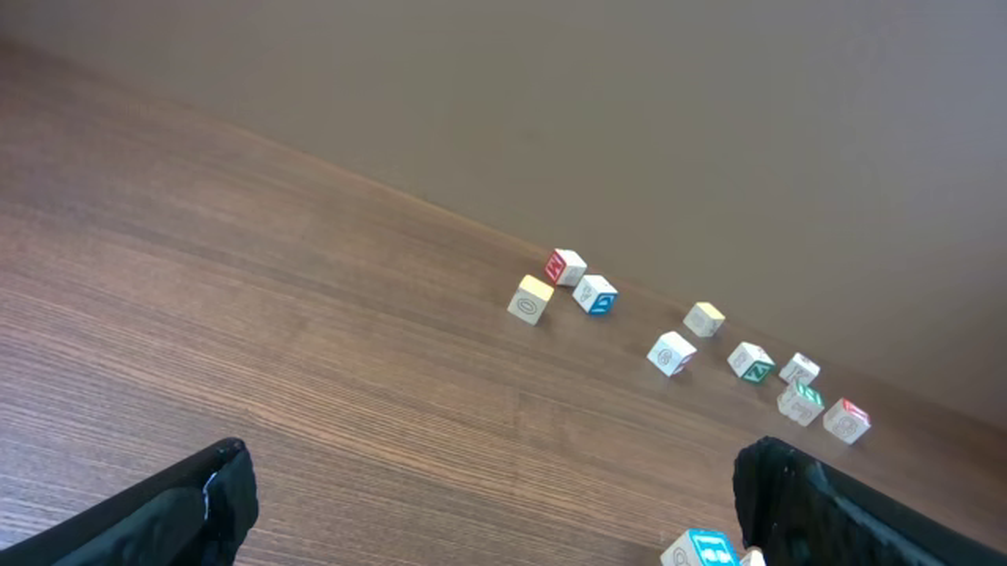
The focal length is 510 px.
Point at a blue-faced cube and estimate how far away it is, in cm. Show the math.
Position in the image: (595, 296)
Opposite edges: (580, 279), (609, 308)
Apparent size = √((609 - 580)² + (308 - 279)²) = 41 px
Real size ≈ 4.3 cm
Distance from the camera = focal length · real size / apparent size = 510 · 4.3 / 41 = 53.5 cm
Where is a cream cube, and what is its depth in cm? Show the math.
Position in the image: (532, 296)
Opposite edges: (520, 318), (539, 282)
Apparent size = √((539 - 520)² + (318 - 282)²) = 41 px
Real size ≈ 3.8 cm
Distance from the camera = focal length · real size / apparent size = 510 · 3.8 / 41 = 47.3 cm
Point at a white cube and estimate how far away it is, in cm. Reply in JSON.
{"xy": [847, 422], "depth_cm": 53.2}
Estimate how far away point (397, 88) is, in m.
0.556
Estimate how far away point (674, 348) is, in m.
0.499
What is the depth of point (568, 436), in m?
0.370
